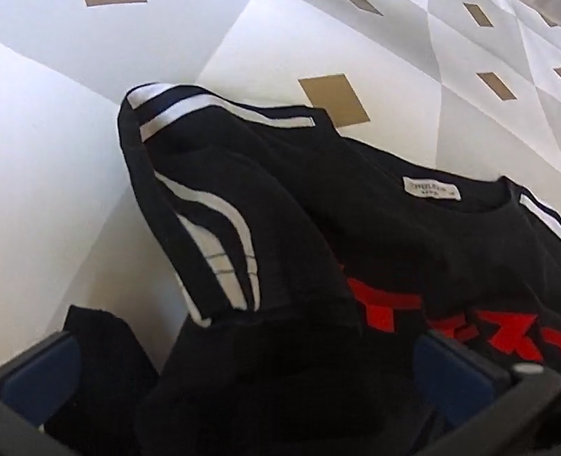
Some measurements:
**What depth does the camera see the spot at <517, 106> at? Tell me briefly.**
18.9 inches.

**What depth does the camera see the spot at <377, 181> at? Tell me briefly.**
11.5 inches.

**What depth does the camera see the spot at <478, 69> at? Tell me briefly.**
19.4 inches.

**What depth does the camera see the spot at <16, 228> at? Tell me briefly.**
7.9 inches.

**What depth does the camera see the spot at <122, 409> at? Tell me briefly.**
6.4 inches.

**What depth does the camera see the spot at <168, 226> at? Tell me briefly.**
6.1 inches.

